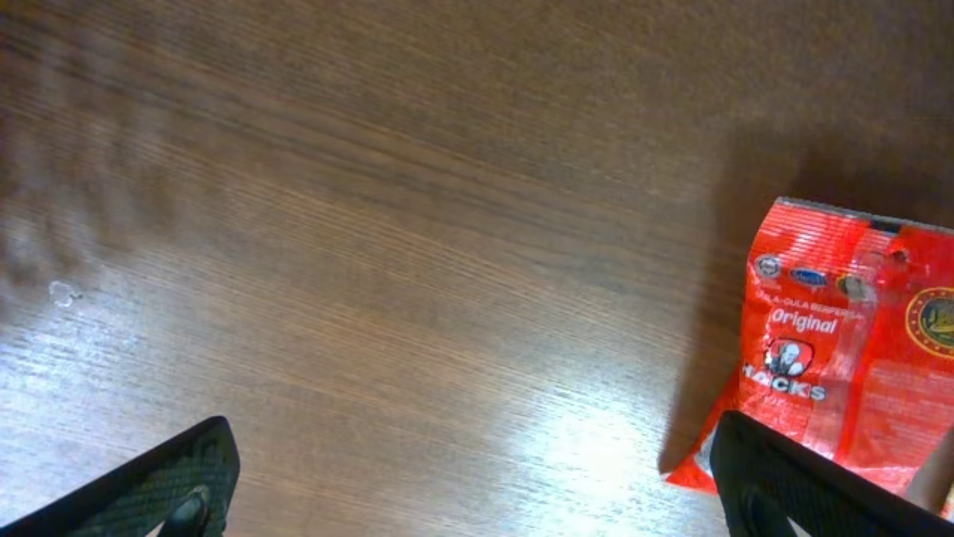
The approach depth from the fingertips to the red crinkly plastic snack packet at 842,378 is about 8.5 centimetres.
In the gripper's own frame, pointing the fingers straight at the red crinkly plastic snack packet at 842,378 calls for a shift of 14.9 centimetres right and 5.3 centimetres down.
